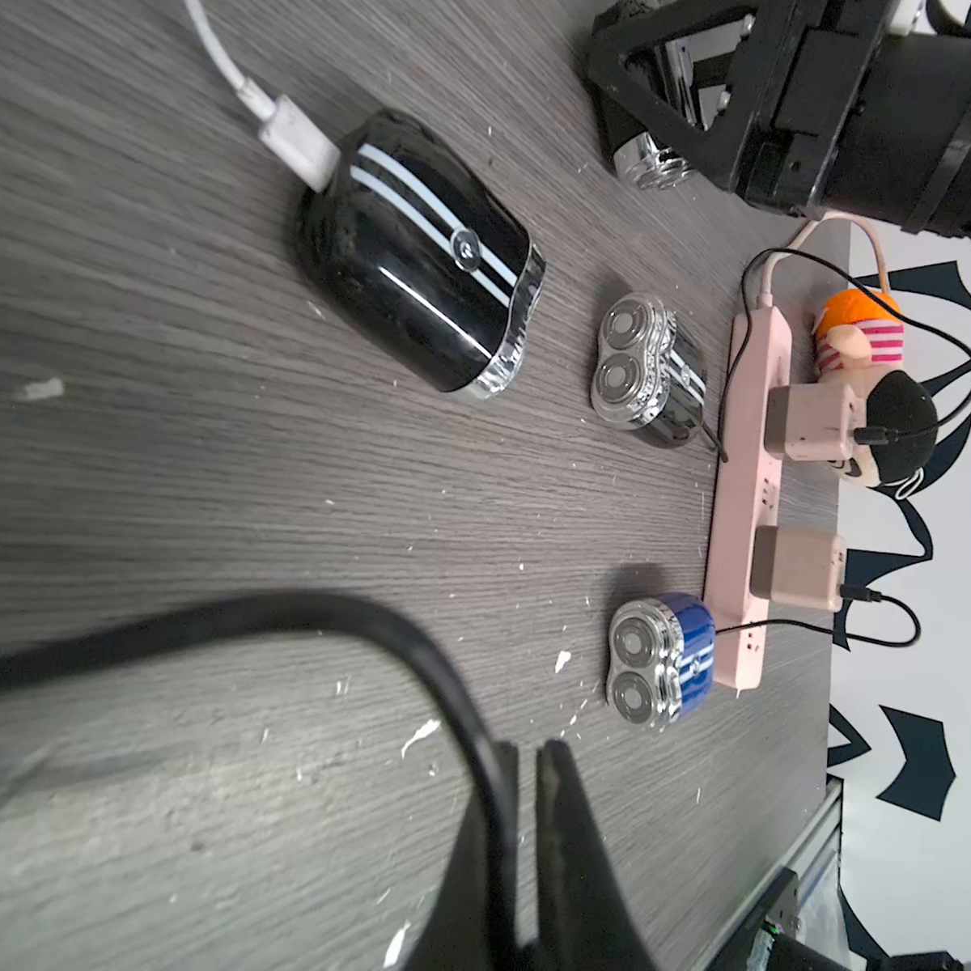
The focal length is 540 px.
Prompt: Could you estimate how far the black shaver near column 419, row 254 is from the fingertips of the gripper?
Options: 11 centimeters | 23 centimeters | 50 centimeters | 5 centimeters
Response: 11 centimeters

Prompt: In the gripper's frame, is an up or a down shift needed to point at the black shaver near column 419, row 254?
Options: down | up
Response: up

